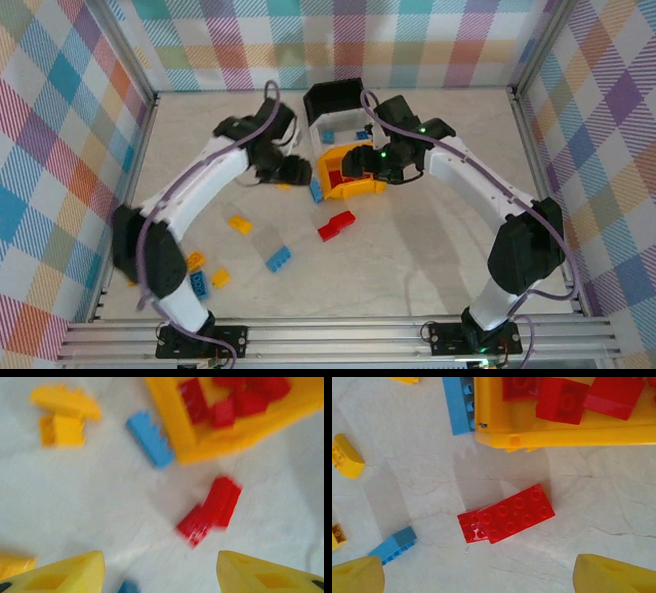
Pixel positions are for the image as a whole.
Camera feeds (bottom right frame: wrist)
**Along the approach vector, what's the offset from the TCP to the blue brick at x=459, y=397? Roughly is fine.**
It's 18cm.

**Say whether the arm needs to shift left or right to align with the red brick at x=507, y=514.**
right

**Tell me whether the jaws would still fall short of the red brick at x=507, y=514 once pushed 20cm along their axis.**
No

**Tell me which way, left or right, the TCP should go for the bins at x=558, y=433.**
Right, as far as I can tell.

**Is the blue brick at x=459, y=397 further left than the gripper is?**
Yes

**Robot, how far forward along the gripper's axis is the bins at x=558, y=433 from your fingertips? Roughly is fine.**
Close to 9cm.

